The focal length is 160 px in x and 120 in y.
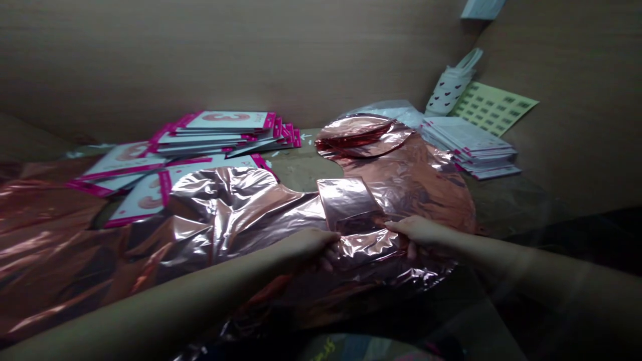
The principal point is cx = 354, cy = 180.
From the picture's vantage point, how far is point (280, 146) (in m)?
0.472

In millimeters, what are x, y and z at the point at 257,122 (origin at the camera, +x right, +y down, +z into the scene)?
(-255, -203, 422)

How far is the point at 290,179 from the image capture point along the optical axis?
39.6 centimetres

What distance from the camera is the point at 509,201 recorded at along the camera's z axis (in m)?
0.367

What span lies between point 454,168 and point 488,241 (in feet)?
0.970

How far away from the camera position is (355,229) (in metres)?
0.292

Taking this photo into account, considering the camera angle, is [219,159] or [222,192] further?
[219,159]

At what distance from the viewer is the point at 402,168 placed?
0.441m

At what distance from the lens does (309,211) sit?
33.0cm

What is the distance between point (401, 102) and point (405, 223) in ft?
1.778

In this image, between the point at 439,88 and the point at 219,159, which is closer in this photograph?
the point at 219,159

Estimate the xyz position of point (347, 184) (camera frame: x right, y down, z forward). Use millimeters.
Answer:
(-17, 12, 359)

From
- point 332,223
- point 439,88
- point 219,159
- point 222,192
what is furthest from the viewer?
point 439,88

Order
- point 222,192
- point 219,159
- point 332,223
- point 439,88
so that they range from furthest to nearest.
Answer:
point 439,88, point 219,159, point 222,192, point 332,223

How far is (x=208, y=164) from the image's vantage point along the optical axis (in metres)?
0.384

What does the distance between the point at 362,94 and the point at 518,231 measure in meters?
0.621

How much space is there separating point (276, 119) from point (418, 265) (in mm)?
595

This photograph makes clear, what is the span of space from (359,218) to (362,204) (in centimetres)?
4.3

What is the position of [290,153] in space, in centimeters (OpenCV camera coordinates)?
(-18.8, -10.6, 47.2)

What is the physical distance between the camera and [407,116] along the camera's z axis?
0.516 metres

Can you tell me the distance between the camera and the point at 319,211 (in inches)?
13.06

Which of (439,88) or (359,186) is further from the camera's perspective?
(439,88)

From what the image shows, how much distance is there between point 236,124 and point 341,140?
27.1cm
